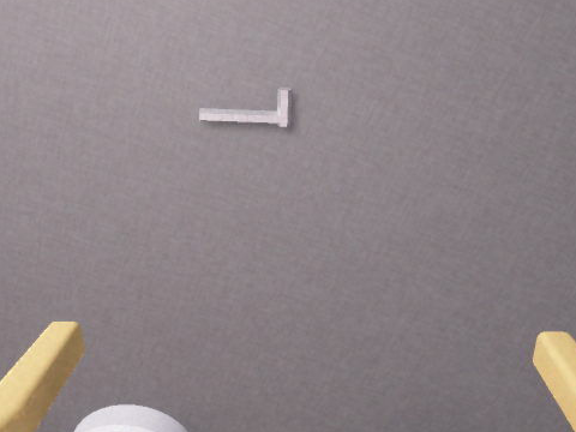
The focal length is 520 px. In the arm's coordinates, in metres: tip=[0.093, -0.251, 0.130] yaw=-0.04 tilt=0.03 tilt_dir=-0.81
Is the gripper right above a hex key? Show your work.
Hex key: pixel (253, 115)
Where the gripper would land: (301, 135)
Error right in the image ≈ -0.025 m
Error up in the image ≈ 0.012 m
Image right, in the arm's axes = (cos(yaw), sin(yaw)) = (cos(-0.04), sin(-0.04)) = (0.999, -0.040)
Image up, in the arm's axes = (-sin(yaw), cos(yaw)) = (0.040, 0.999)
Move = error right · image right + error up · image up = -0.025 · (0.999, -0.040) + 0.012 · (0.040, 0.999) = (-0.024, 0.013) m
Goal = tip + move = (0.093, -0.251) + (-0.024, 0.013) = (0.069, -0.238) m
Length of the move = √((-0.024)² + 0.013²) = 0.027 m
Lined up (within 0.02 m)? 0.027 ≥ 0.02, so no
